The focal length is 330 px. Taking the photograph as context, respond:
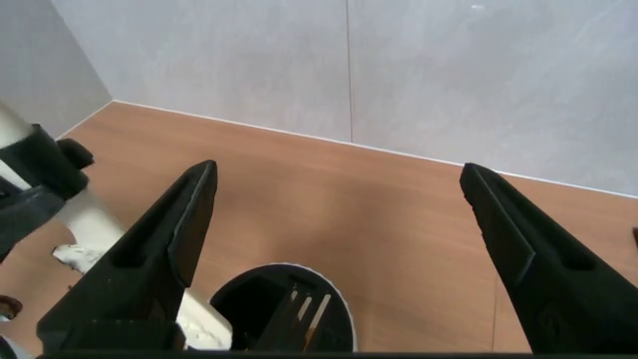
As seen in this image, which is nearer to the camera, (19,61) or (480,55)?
(480,55)

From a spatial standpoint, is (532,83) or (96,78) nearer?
(532,83)

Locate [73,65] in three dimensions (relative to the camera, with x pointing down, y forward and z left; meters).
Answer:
(-0.301, 0.855, 0.652)

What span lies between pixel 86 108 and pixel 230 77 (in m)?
0.480

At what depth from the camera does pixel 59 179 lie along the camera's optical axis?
0.210 meters

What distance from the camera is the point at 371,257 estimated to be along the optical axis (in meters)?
0.554

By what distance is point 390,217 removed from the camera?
596 mm

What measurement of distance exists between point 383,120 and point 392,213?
0.196 meters

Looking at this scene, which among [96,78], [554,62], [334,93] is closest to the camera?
[554,62]

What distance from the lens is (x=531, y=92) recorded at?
1.693 feet

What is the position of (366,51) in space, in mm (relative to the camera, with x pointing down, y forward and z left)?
(-226, 576, -84)

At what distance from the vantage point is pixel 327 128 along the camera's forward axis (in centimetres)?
74.2

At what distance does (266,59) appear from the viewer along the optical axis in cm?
67.4

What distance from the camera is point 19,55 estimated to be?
0.752 metres

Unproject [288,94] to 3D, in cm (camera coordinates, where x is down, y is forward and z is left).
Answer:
(-18.7, 71.8, 6.7)

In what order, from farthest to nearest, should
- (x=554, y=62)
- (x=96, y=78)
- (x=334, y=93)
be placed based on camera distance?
(x=96, y=78), (x=334, y=93), (x=554, y=62)

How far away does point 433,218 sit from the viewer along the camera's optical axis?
591 mm

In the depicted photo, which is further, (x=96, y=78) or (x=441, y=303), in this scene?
(x=96, y=78)

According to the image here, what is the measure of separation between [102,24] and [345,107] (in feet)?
2.135

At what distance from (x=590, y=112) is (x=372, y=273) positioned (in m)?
0.424

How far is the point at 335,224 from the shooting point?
0.590 m

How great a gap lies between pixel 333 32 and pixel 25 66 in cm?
74.9

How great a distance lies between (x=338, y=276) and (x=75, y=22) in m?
0.915
